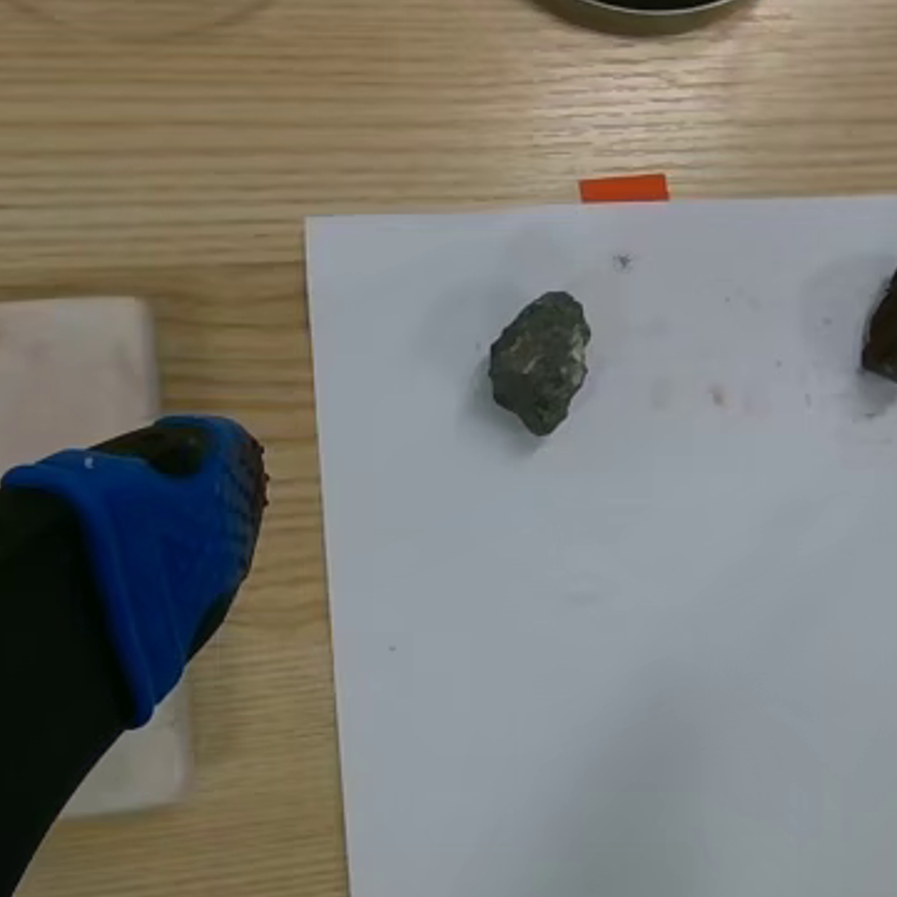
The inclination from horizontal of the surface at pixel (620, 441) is 0°.
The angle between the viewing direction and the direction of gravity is 3°.
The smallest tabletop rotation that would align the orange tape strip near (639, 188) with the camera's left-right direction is 2°.
